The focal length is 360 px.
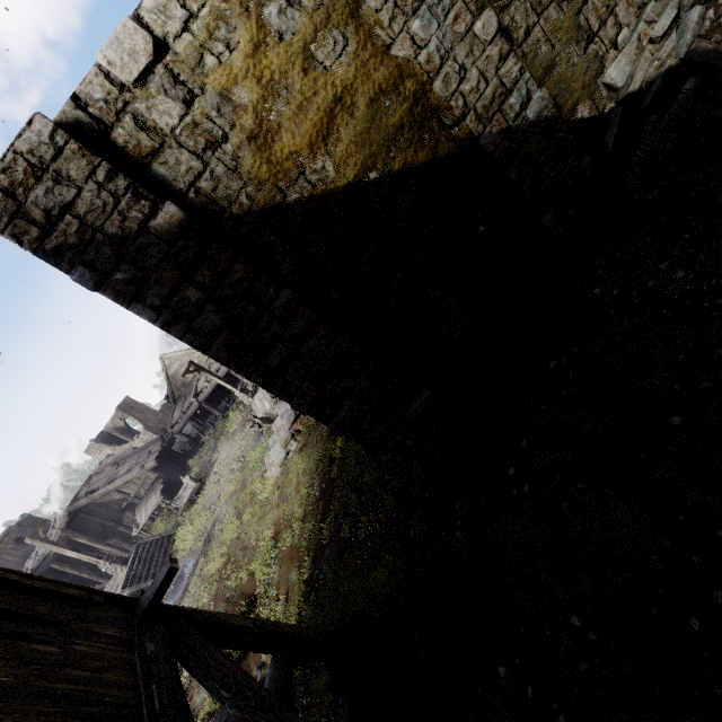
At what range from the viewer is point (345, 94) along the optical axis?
4.80 metres

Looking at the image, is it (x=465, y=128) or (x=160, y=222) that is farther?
(x=465, y=128)

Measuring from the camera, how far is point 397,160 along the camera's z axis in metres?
5.21

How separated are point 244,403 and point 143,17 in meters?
24.5

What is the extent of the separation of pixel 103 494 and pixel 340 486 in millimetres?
25214

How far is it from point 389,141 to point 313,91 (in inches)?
46.5

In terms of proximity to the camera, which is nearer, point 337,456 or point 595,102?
point 595,102

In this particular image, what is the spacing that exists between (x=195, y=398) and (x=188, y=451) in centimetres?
753

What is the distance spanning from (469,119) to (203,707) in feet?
46.5

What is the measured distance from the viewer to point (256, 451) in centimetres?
1730

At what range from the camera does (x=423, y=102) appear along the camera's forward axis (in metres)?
5.16

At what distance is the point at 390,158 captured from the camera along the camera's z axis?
17.0 feet

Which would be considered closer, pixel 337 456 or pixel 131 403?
pixel 337 456

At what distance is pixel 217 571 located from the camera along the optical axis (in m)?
13.6

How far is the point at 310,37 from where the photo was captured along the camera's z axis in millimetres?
4539

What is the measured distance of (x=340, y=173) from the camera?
4988 millimetres

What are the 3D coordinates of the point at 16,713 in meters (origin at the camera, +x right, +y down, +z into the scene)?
(-2.34, 2.40, 2.45)

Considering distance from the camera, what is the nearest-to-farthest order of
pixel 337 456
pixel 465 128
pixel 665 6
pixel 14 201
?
pixel 14 201 → pixel 465 128 → pixel 665 6 → pixel 337 456

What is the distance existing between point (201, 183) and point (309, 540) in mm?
9543

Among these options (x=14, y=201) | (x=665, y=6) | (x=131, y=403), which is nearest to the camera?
(x=14, y=201)

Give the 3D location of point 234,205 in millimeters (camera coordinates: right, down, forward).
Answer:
(-1647, -2012, 4684)

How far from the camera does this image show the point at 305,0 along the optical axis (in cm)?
448

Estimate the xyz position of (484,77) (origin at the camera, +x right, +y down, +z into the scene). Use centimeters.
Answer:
(174, -401, 510)
